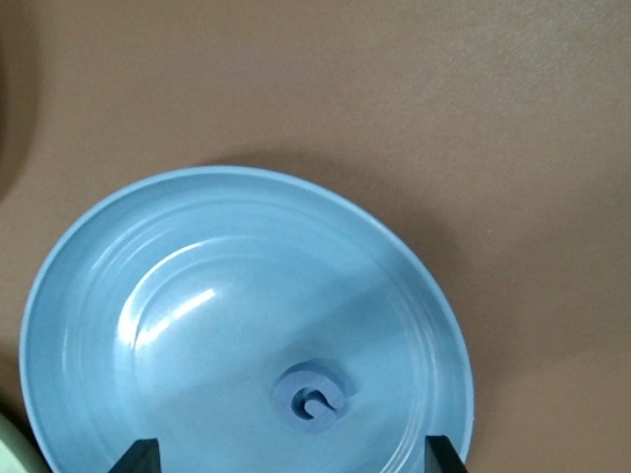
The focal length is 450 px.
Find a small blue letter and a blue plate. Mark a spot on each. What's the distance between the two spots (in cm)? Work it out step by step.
Small blue letter: pixel (316, 400), depth ≈ 19.9 cm
Blue plate: pixel (183, 291), depth ≈ 20.3 cm
Difference in the image plane ≈ 7.7 cm
Depth difference = 20.3 - 19.9 = 0.4 cm
Distance = sqrt(difference in the image plane^2 + depth difference^2) = sqrt(7.7^2 + 0.4^2) = 7.7 cm
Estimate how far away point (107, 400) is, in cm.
22.0
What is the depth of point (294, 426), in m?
0.204
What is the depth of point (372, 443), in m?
0.207
